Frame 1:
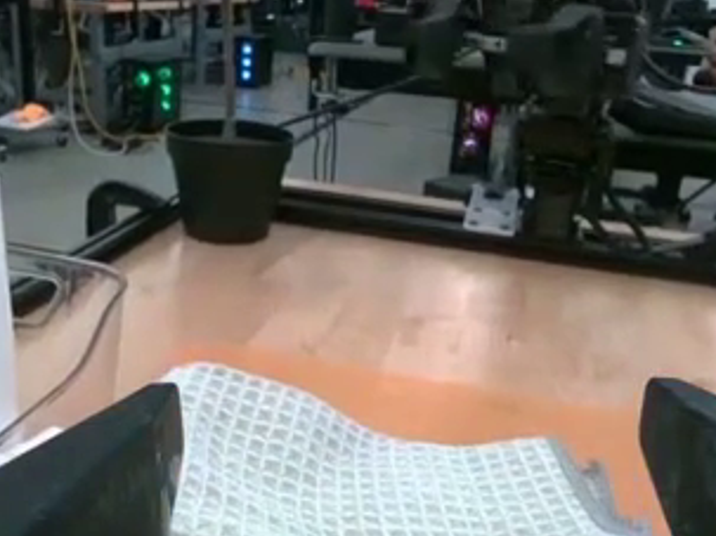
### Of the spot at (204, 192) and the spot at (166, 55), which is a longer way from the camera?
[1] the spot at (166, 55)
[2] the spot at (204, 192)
1

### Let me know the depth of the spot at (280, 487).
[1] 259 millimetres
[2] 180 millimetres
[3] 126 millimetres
1

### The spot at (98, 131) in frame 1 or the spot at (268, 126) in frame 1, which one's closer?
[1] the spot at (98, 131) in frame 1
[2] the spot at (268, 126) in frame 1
2

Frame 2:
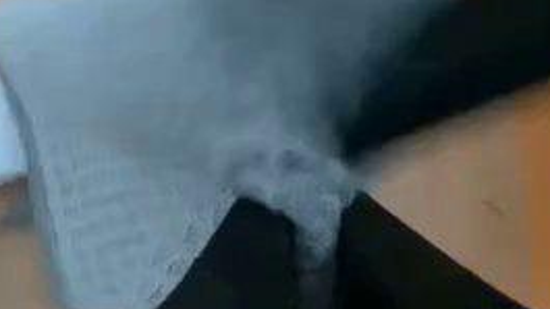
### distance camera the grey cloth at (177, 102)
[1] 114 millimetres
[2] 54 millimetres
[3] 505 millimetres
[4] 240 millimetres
1

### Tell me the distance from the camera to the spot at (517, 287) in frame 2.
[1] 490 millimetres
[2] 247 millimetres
2

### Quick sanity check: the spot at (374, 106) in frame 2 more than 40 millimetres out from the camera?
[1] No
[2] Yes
2

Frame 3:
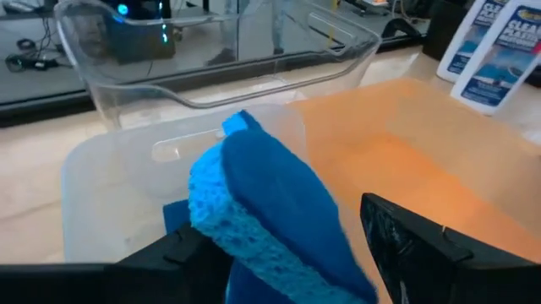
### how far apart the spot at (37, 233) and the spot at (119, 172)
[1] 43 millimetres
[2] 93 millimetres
2

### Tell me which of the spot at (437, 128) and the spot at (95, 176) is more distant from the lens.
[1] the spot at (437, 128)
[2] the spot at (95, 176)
1

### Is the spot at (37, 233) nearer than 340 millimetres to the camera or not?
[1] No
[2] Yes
2

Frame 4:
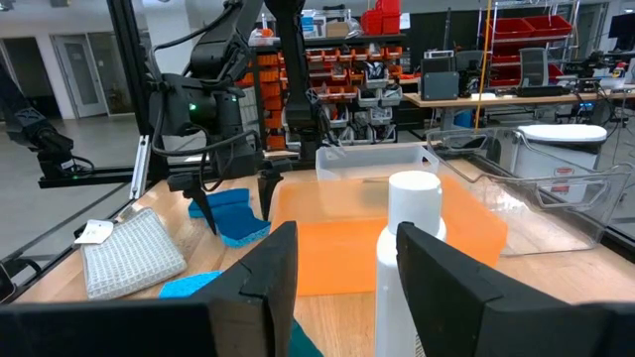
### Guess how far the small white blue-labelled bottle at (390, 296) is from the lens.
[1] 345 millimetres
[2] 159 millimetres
2

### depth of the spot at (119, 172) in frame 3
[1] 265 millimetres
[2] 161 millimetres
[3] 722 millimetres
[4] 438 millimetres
2

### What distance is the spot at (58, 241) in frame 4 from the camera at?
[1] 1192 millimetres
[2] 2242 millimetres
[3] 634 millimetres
2

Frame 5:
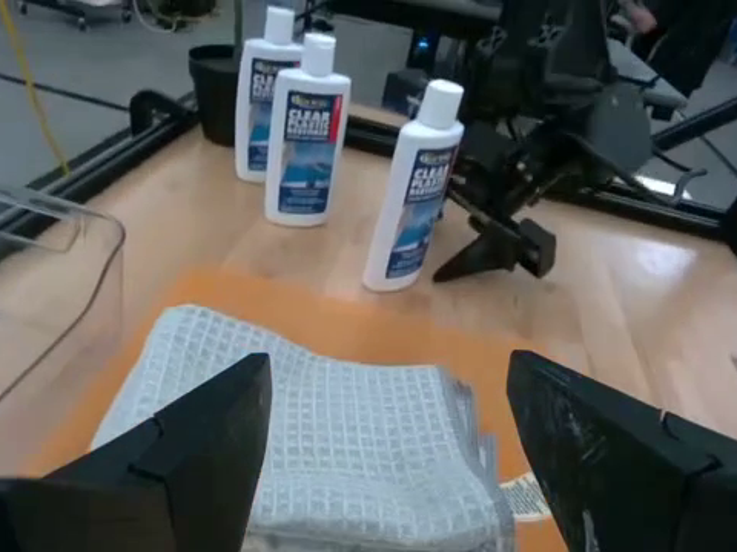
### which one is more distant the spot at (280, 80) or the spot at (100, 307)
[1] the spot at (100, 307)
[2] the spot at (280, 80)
2

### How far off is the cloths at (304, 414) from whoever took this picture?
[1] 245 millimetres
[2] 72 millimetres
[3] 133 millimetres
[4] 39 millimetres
1

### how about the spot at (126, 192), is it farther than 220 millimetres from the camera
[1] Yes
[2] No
1

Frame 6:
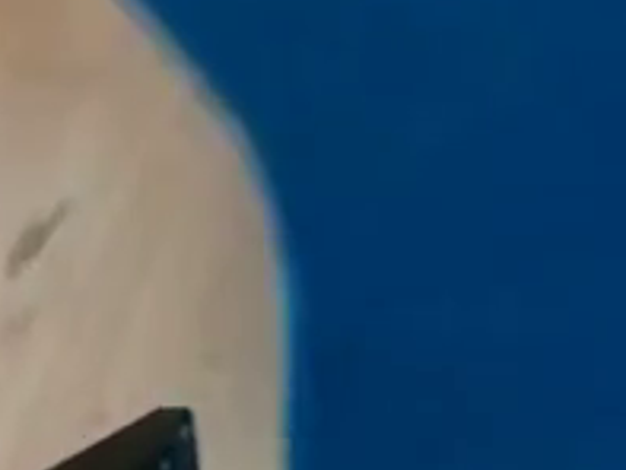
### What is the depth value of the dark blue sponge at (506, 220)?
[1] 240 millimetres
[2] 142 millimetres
2

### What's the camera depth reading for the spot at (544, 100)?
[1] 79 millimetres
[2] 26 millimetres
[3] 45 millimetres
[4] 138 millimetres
4

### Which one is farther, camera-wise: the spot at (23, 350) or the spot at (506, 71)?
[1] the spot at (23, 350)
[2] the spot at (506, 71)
1

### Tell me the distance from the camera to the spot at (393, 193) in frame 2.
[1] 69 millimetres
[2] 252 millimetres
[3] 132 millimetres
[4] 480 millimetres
2

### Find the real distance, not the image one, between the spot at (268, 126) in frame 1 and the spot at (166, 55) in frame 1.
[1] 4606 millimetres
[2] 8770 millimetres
1

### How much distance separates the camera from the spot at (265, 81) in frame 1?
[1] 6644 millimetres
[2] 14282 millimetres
1

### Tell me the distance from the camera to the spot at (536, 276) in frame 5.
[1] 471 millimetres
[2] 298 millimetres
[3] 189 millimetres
1

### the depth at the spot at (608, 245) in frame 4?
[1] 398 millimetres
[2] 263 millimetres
1

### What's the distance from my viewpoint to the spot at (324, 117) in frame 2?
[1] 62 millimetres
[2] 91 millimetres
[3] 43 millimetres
2

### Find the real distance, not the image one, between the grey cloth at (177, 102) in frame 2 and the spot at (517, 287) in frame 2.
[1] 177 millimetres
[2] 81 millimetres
1

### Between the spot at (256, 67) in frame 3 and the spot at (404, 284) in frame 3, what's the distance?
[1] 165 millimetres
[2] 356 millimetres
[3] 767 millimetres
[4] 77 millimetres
2

